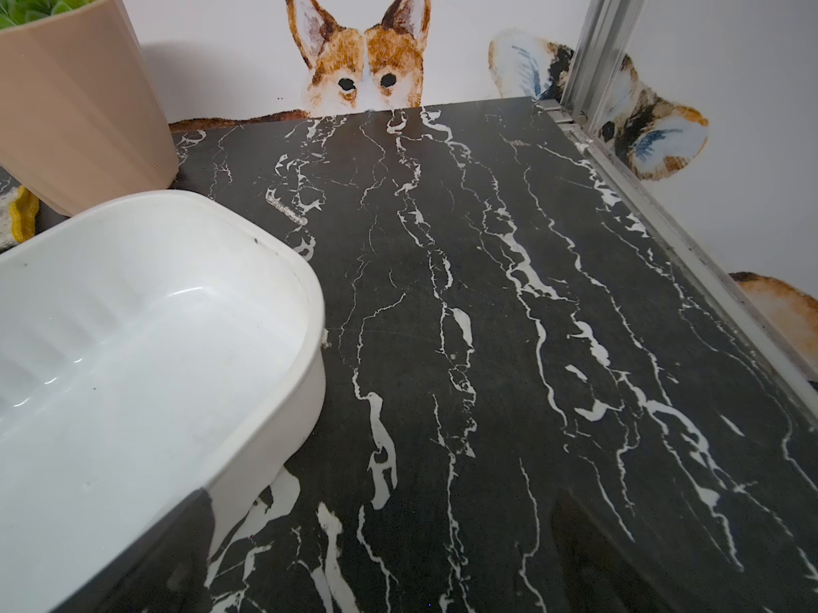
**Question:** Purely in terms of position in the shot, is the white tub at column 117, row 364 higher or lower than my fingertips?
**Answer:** In the shot, the white tub at column 117, row 364 appears higher than the fingertips.

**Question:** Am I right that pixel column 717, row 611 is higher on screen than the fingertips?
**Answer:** No.

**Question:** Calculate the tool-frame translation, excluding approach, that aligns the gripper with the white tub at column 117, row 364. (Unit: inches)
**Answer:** To line the gripper up with the white tub at column 117, row 364 in its own frame, it should move 6.2 inches left and 1.2 inches down.

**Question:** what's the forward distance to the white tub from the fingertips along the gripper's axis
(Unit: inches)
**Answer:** The along-axis distance from the fingertips to the white tub works out to 4.1 inches.

